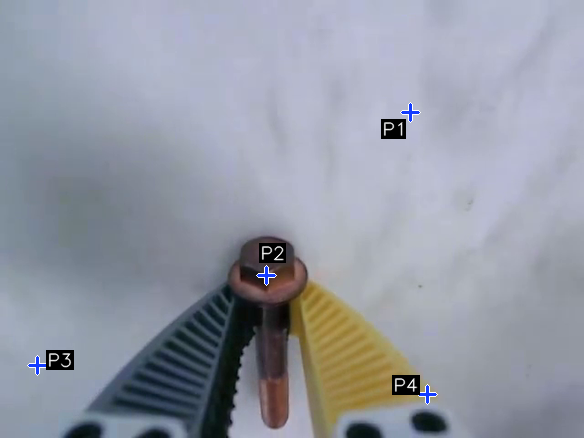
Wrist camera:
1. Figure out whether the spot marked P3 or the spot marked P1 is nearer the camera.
The spot marked P1.
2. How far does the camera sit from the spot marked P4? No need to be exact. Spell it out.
Three inches.
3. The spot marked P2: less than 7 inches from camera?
Yes.
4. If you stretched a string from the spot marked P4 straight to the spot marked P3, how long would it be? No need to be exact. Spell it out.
Five inches.
